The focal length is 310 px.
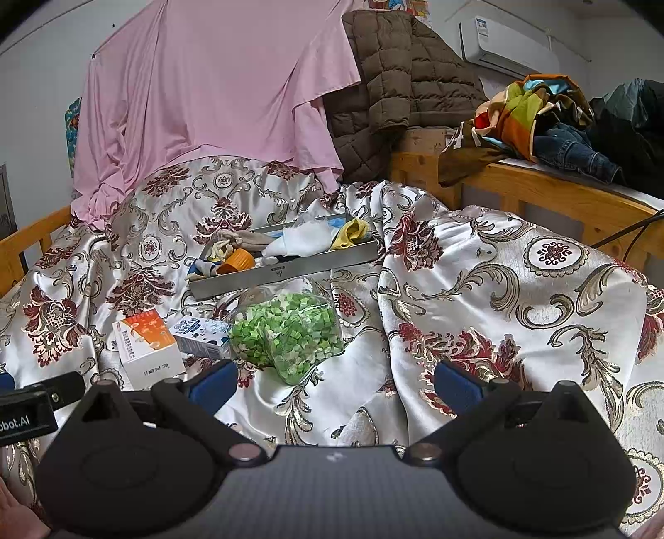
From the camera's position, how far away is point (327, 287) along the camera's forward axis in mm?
505

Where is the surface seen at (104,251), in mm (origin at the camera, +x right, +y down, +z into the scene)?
(-544, -88, 569)

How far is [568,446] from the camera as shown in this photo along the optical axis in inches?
1.80

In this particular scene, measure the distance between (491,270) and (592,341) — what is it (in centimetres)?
18.7

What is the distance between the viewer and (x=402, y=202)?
2.173 ft

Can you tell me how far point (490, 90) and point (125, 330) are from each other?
2034mm

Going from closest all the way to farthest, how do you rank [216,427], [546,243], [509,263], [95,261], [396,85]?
[216,427], [546,243], [509,263], [95,261], [396,85]

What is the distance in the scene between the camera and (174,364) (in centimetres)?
33.6

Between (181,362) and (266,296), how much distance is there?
0.145 meters

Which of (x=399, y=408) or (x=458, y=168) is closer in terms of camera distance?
(x=399, y=408)

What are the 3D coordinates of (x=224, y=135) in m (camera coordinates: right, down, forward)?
(-0.444, -0.606, 1.058)

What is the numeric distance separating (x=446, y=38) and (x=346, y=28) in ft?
2.904

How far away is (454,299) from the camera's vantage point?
1.326 feet

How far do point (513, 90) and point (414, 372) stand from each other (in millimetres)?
595

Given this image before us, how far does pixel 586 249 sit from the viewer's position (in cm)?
26.3

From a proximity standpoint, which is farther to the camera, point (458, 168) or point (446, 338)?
point (458, 168)

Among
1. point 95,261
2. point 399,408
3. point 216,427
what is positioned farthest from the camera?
point 95,261

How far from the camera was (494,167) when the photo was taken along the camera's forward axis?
1.657 ft

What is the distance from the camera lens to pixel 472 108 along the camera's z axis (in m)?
0.800

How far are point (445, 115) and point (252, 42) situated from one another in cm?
86.6

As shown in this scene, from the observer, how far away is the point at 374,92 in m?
0.772

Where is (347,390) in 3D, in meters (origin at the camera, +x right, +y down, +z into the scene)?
(0.012, 0.105, 0.306)
